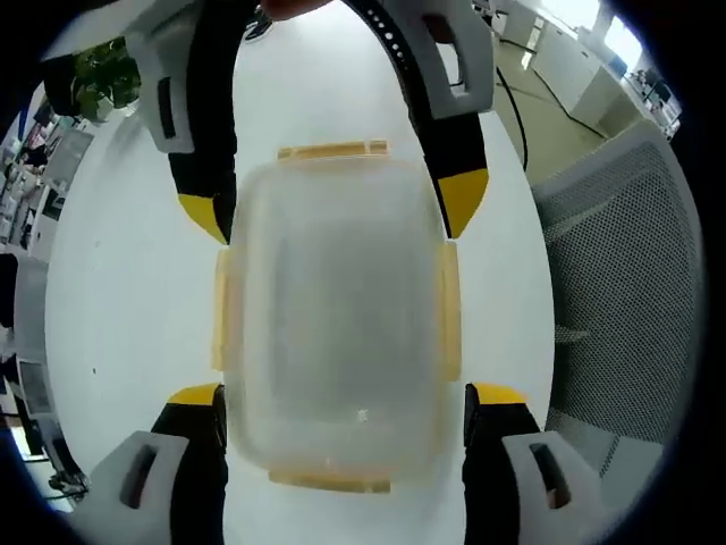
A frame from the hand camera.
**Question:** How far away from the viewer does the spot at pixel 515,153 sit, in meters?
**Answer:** About 0.191 meters.

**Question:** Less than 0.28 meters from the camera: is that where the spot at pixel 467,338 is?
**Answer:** Yes.

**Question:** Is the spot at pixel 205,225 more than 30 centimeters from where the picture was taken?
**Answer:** No.

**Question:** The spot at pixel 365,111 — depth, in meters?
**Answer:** About 0.214 meters.

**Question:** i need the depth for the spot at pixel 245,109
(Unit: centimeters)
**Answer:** About 23.7 centimeters.

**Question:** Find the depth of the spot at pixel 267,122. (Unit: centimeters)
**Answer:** About 22.5 centimeters.

